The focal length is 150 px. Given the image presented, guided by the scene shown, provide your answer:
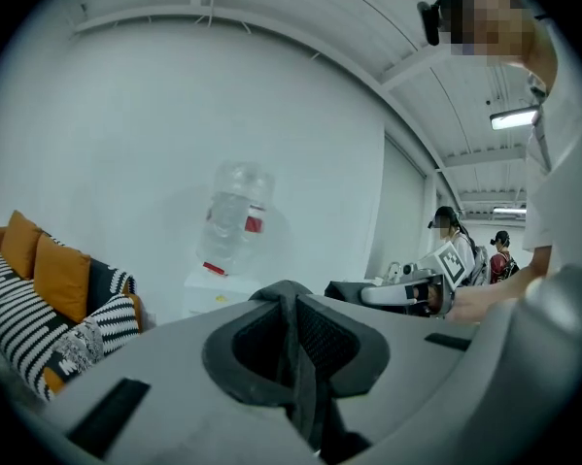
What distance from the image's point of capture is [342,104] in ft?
3.23

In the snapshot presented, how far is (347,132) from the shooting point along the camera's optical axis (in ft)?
3.36

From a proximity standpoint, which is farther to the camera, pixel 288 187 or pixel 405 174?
pixel 405 174

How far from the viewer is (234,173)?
50.6 cm

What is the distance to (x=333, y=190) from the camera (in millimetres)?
1014

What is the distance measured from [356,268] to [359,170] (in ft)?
2.75

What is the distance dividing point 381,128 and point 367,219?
1.05 meters

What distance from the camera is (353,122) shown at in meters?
1.04

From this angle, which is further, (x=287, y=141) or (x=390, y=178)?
(x=390, y=178)

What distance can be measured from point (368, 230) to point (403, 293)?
1.18 metres

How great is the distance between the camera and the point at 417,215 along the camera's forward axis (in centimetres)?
191.0

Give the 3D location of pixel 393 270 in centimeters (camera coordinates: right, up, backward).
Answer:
(104.0, -39.7, -129.6)

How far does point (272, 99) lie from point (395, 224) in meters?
1.87

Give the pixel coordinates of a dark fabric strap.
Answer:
(291,306)

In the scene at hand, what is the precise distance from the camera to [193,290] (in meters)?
0.45

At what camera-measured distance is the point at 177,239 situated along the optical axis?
670 millimetres

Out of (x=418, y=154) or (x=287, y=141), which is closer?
(x=287, y=141)

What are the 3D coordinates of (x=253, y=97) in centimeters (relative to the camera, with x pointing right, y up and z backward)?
(-25.2, 88.5, -72.6)
